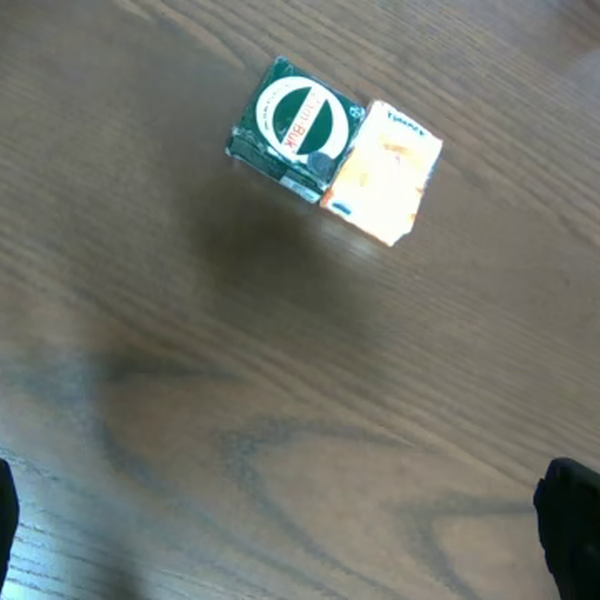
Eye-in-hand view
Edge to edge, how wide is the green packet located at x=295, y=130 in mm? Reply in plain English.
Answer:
It's about 61 millimeters across.
